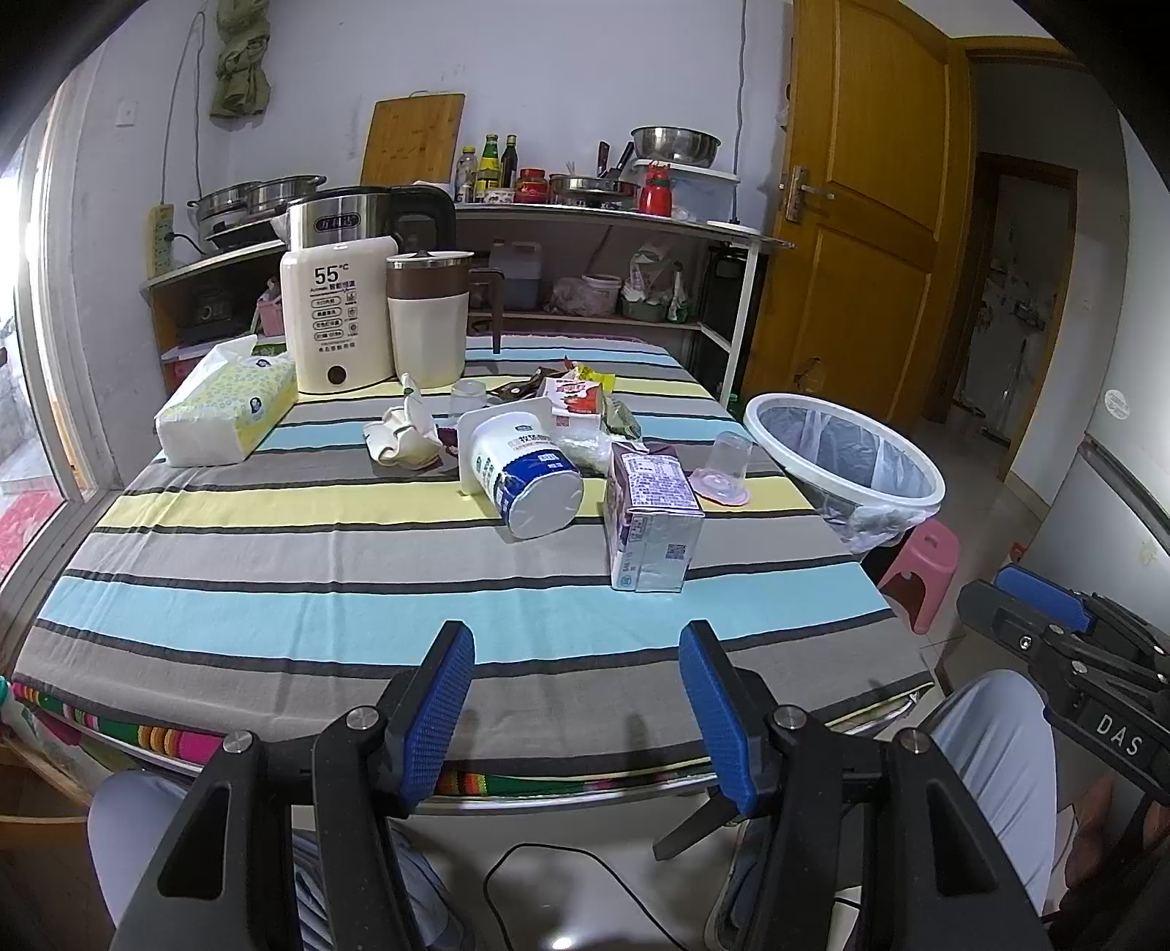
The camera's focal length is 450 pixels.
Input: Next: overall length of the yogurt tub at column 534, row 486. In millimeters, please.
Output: 76
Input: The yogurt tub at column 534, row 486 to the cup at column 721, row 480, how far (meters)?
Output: 0.148
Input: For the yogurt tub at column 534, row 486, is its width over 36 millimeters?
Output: Yes.
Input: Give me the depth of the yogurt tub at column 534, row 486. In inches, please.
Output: 9.0
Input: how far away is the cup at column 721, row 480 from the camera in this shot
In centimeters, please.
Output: 30.9
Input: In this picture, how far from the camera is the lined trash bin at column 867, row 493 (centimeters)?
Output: 32.5
